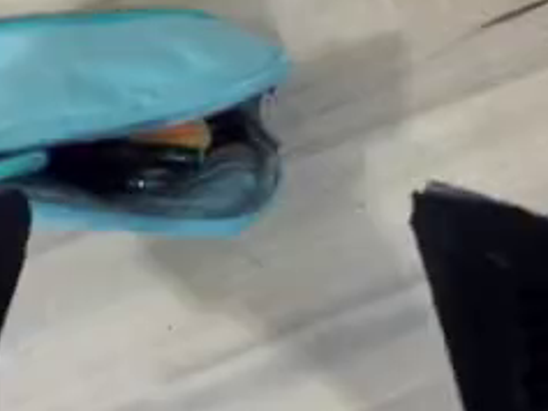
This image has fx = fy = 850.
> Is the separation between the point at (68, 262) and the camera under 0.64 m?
Yep.
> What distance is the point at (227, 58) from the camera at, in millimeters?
345 mm.
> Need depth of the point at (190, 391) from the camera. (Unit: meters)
0.450 m.
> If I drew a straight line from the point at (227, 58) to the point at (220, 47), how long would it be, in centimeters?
1.2 cm.
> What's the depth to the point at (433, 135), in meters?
0.451 m.
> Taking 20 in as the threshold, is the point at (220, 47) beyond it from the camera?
Nope.
